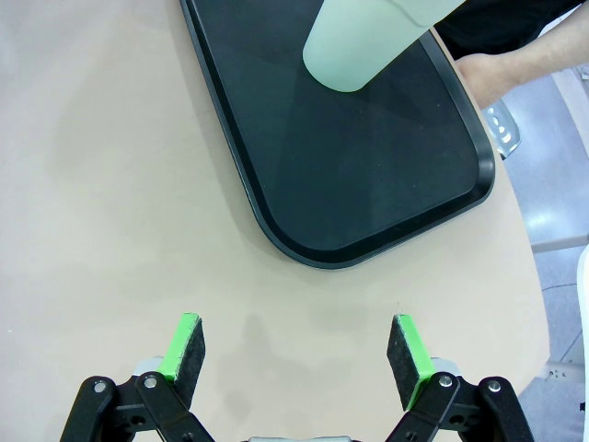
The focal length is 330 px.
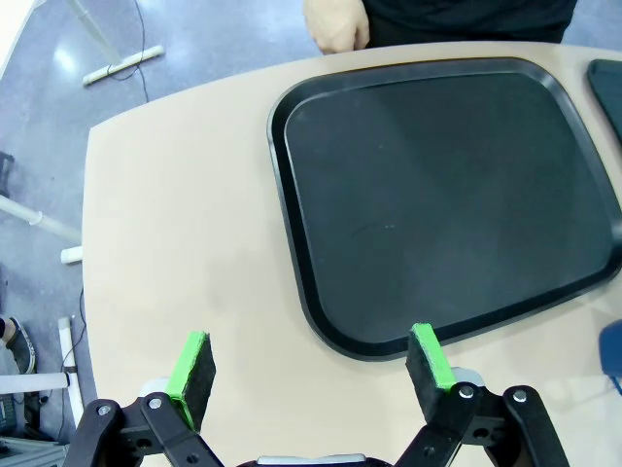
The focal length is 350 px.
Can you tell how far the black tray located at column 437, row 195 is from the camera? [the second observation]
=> 0.295 m
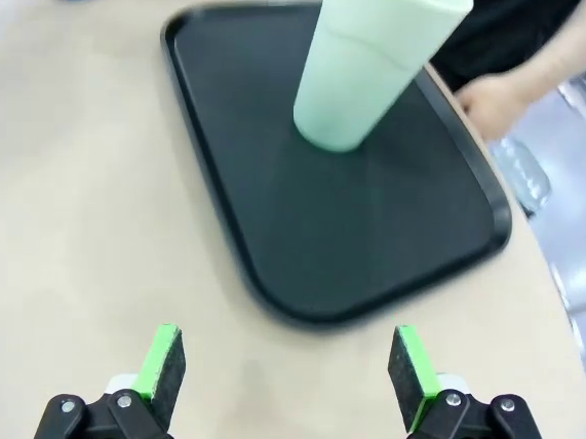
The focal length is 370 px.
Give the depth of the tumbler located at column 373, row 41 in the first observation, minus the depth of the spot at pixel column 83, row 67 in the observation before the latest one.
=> -1.345 m
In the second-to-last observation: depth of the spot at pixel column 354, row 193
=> 0.301 m
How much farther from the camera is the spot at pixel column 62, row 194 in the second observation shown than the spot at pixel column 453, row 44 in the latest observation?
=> 0.888 m
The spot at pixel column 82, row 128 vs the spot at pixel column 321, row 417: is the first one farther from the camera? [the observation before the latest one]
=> Yes
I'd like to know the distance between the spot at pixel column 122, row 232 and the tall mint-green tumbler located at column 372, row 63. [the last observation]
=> 0.200 m
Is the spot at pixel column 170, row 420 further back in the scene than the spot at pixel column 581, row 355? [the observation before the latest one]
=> No
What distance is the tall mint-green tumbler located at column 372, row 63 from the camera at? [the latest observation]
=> 0.215 m
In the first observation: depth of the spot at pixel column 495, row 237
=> 0.303 m
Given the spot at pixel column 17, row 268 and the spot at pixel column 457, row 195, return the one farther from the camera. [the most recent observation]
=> The spot at pixel column 457, row 195
